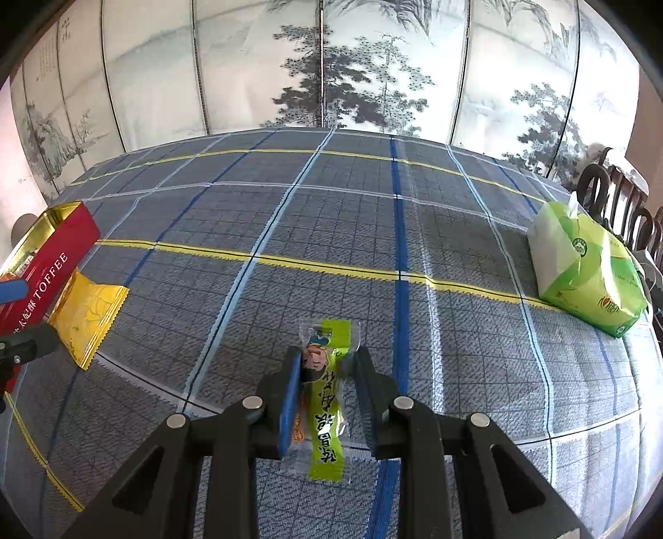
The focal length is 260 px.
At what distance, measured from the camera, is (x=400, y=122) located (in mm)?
747

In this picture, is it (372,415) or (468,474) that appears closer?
(468,474)

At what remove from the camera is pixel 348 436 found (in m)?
0.102

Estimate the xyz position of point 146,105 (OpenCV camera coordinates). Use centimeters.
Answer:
(-78.5, -79.3, 68.3)

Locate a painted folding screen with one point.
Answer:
(331,61)

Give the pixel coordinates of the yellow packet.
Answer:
(91, 315)

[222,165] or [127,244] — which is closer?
[127,244]

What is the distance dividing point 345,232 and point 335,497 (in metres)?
0.176

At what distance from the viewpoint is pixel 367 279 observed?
0.165 meters

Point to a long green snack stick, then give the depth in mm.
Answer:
(327,406), 100 mm

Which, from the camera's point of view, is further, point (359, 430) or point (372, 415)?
point (359, 430)

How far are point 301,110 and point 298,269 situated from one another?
835 mm

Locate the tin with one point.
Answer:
(54, 253)

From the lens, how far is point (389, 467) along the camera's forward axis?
0.297ft

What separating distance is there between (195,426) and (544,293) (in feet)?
0.764

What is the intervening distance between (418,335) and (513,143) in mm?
1062

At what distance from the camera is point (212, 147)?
0.361m

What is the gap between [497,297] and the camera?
0.509 ft

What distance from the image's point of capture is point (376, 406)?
0.241 ft

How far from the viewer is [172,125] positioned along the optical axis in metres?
0.788

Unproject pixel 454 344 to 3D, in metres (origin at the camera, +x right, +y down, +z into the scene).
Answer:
(0.074, 0.033, 0.132)
